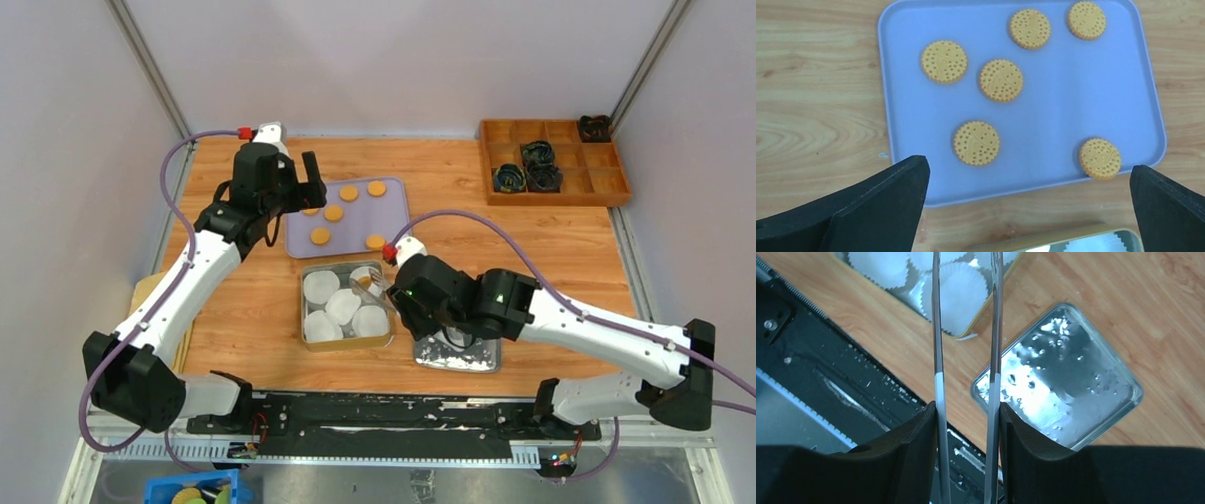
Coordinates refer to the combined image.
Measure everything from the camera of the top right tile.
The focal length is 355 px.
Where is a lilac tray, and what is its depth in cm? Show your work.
Position in the image: (1069, 87)
Edges: (885, 108), (1150, 62)
Apparent size = sqrt((1150 - 885)^2 + (108 - 62)^2) = 269 px
True size ≈ 31.3 cm
Distance from the camera = focal length * true size / apparent size = 355 * 31.3 / 269 = 41.3 cm
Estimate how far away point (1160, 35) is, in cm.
46.0
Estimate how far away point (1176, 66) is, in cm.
45.7
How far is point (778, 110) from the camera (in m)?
0.339
